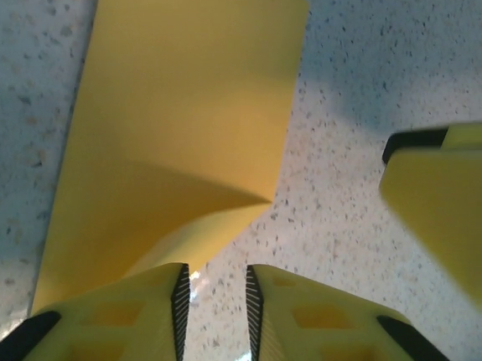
Along the approach direction, how far is the orange-yellow paper near (173, 153) past the fingertips in cm? No need to be exact. Digits only.
5
which way to nudge the arm for the orange-yellow paper near (173, 153), left or right
left
